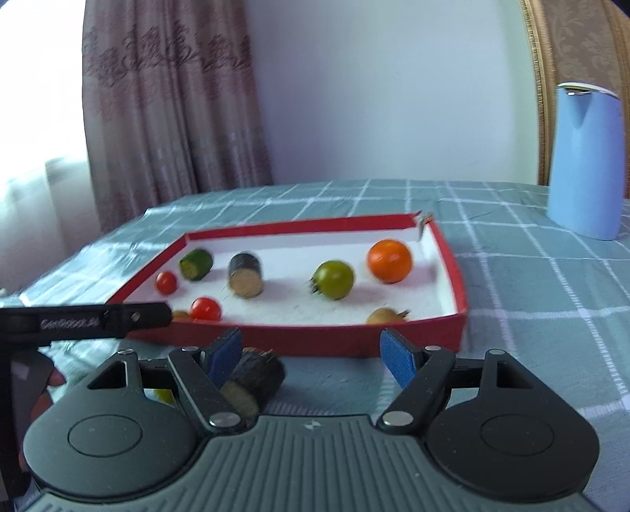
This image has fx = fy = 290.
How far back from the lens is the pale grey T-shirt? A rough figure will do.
Not visible

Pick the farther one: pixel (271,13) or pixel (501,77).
Pixel (271,13)

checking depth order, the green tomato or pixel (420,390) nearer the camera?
Pixel (420,390)

